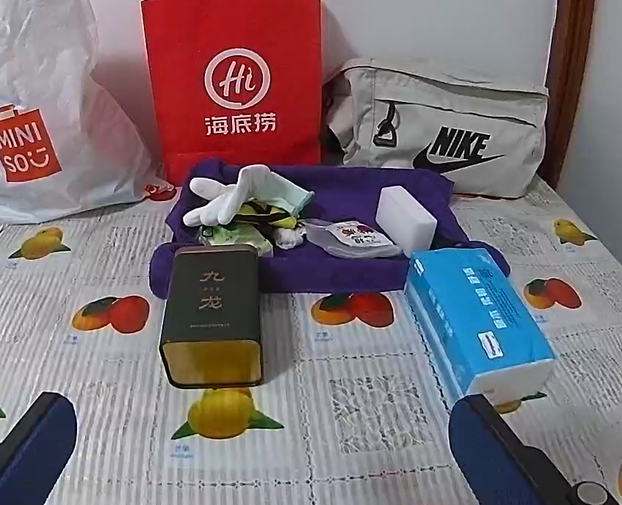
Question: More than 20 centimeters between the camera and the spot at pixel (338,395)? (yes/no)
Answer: yes

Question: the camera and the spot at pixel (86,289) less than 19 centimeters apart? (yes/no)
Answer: no

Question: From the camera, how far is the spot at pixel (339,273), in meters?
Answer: 0.455 meters

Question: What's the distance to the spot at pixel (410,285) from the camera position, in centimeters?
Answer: 45.1 centimeters

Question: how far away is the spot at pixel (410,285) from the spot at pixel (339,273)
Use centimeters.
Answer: 7.3 centimeters

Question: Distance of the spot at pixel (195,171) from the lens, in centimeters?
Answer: 58.8 centimeters

